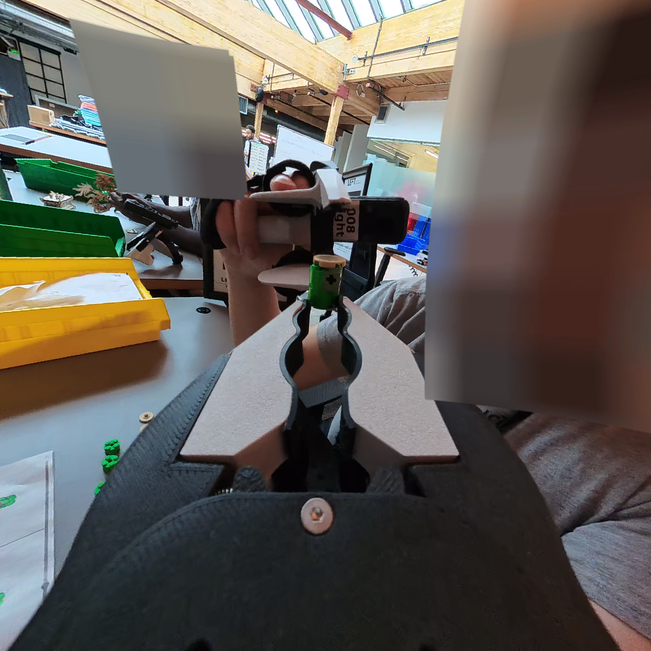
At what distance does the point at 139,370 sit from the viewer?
1.575 ft

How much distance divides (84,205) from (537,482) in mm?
1627

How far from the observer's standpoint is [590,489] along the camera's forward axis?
239 mm

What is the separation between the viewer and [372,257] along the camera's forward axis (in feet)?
4.972

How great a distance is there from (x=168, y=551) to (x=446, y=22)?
6904mm

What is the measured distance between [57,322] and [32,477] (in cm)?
22.7

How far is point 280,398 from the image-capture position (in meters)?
0.079

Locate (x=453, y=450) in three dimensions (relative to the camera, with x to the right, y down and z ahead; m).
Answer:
(0.030, 0.030, 0.065)

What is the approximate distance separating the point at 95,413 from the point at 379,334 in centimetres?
46.8

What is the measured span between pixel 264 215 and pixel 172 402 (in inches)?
7.60

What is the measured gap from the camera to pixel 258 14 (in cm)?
476.2

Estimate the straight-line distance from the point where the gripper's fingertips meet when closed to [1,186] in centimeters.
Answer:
137.7

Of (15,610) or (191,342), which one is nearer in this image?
(15,610)

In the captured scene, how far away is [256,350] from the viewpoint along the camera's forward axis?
97 mm

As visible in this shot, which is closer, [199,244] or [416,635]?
[416,635]

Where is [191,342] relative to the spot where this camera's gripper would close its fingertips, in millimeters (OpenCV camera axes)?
(-286, 51, 430)

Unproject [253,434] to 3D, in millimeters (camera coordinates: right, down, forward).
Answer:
(-18, 27, 69)

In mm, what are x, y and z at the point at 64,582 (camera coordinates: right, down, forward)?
(-44, 43, 46)

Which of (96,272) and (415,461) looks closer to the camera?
(415,461)

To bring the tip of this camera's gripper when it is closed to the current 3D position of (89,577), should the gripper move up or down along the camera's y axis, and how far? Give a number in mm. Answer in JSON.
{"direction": "down", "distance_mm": 57}

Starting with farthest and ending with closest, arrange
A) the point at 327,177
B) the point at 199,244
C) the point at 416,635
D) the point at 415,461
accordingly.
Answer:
the point at 199,244
the point at 327,177
the point at 415,461
the point at 416,635

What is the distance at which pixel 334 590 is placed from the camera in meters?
0.042

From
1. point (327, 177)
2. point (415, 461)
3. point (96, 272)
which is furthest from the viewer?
point (96, 272)

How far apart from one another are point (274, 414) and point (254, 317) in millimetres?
298

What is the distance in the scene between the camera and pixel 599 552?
21.1 centimetres

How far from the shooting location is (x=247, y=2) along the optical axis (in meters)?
4.618

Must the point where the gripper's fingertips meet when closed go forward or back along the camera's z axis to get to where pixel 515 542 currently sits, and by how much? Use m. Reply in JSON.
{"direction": "back", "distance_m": 0.103}
